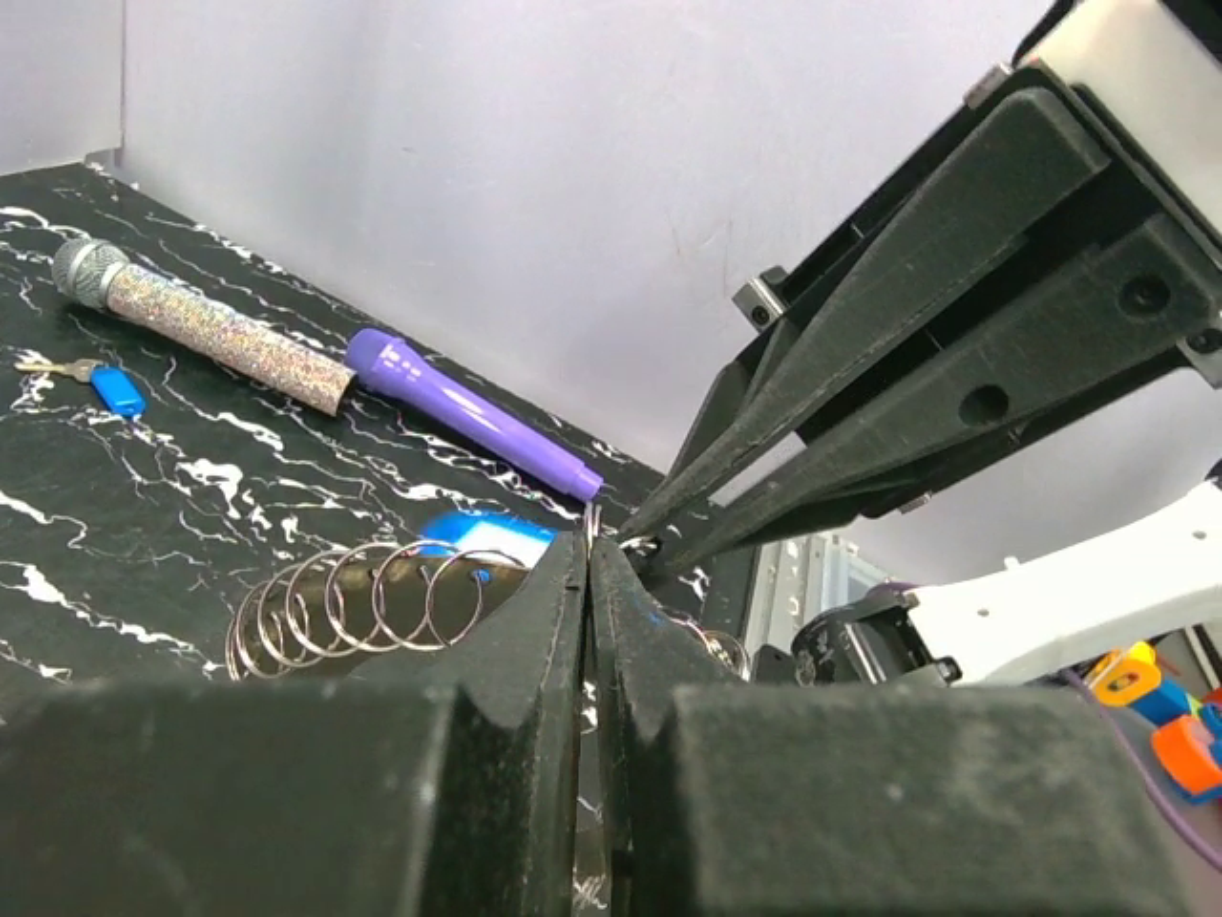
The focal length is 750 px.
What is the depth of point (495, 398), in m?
0.70
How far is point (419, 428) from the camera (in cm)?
61.3
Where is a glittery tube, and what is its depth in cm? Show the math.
Position in the image: (205, 325)
Edge pixels: (109, 280), (344, 391)
Apparent size = √((344 - 109)² + (391 - 280)²) = 260 px
Physical size ≈ 18.6 cm
Distance from the camera = focal length × physical size / apparent size = 750 × 18.6 / 260 = 53.7 cm
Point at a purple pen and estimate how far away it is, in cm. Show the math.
Position in the image: (392, 371)
Edge pixels: (348, 344), (602, 480)
Apparent size = √((602 - 348)² + (480 - 344)²) = 288 px
Physical size ≈ 23.3 cm
Distance from the camera = focal length × physical size / apparent size = 750 × 23.3 / 288 = 60.7 cm
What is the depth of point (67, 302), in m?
0.56
